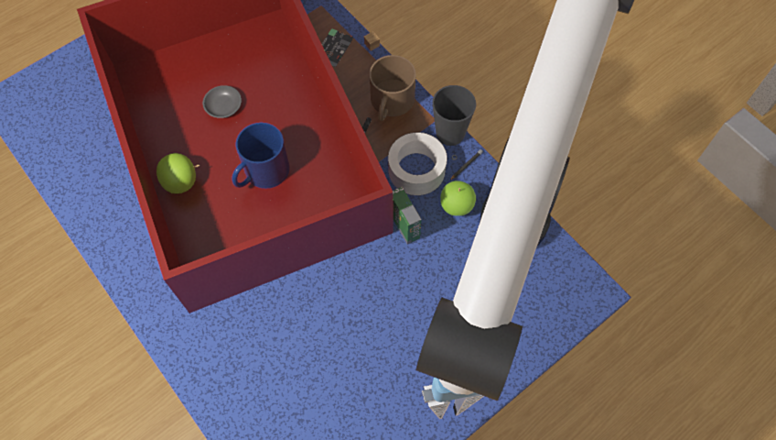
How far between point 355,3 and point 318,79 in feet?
4.421

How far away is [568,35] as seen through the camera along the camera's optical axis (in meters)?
0.942

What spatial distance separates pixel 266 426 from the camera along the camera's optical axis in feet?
4.249

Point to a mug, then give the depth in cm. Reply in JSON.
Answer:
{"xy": [392, 80], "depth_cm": 158.8}

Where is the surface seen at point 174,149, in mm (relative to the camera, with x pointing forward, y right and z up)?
(1522, -425, 139)

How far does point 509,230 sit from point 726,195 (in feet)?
5.827

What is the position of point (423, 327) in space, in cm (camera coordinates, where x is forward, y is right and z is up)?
(136.7, 6.3, -19.2)

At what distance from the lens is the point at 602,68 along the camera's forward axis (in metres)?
2.650

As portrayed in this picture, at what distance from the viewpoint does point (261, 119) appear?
1551 millimetres

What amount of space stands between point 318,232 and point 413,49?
152.5 centimetres

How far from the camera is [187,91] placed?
158.1 cm

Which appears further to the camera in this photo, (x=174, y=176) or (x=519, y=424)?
(x=519, y=424)

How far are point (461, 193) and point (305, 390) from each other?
1.479 ft

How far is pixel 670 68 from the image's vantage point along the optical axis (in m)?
2.648

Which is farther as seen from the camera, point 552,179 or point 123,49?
point 123,49

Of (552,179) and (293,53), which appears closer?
(552,179)

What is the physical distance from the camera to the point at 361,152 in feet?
4.477

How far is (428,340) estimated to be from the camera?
916 mm

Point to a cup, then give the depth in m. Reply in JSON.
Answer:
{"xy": [453, 109], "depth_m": 1.514}
